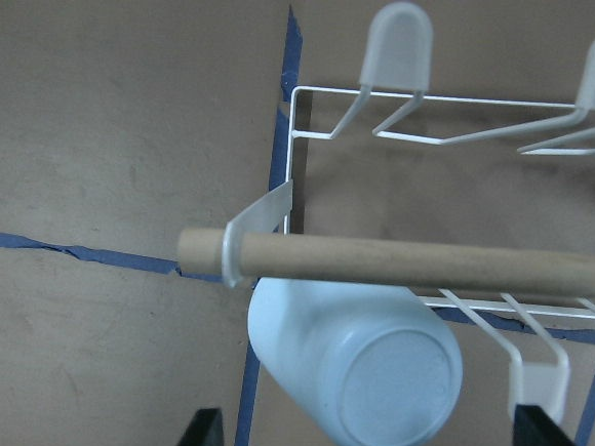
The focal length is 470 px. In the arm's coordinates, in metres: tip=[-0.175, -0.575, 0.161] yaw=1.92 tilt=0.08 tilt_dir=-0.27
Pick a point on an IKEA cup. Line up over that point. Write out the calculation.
IKEA cup: pixel (359, 379)
Going straight down, the gripper lands at: (366, 421)
Offset right in the image ~ -0.002 m
Offset up in the image ~ 0.016 m
Image right, in the arm's axes = (cos(yaw), sin(yaw)) = (cos(1.92), sin(1.92)) = (-0.342, 0.940)
Image up, in the arm's axes = (-sin(yaw), cos(yaw)) = (-0.940, -0.342)
Move = offset right * image right + offset up * image up = -0.002 * (-0.342, 0.940) + 0.016 * (-0.940, -0.342) = (-0.014, -0.007) m
Goal = tip + move = (-0.175, -0.575) + (-0.014, -0.007) = (-0.189, -0.582) m
Distance to move = sqrt((-0.014)**2 + (-0.007)**2) = 0.016 m
Lined up to begin with (within 0.02 m)? 0.016 < 0.02, so yes
